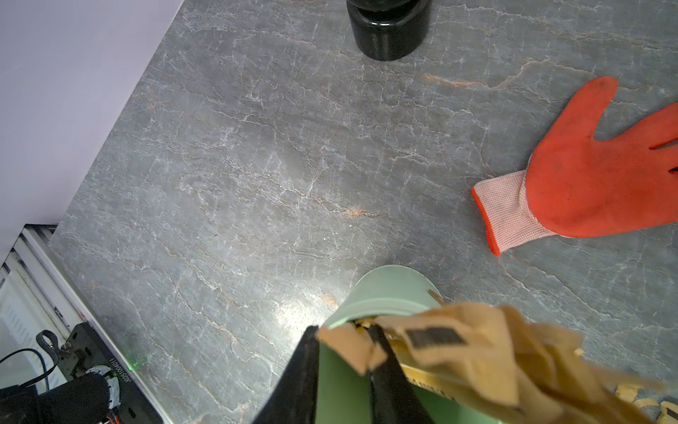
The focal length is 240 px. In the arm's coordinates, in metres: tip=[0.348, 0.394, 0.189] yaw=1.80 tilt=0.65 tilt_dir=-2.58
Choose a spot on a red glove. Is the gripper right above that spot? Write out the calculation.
Red glove: pixel (592, 187)
Going straight down, the gripper lands at: (379, 280)
Error right in the image ≈ 0.193 m
Error up in the image ≈ 0.085 m
Image right, in the arm's axes = (cos(yaw), sin(yaw)) = (cos(1.80), sin(1.80)) = (-0.227, 0.974)
Image up, in the arm's axes = (-sin(yaw), cos(yaw)) = (-0.974, -0.227)
Move = error right · image right + error up · image up = 0.193 · (-0.227, 0.974) + 0.085 · (-0.974, -0.227) = (-0.127, 0.169) m
Target = tip + move = (0.348, 0.394) + (-0.127, 0.169) = (0.221, 0.563) m
Distance to move = √((-0.127)² + 0.169²) = 0.211 m
Lined up (within 0.02 m)? 0.211 ≥ 0.02, so no
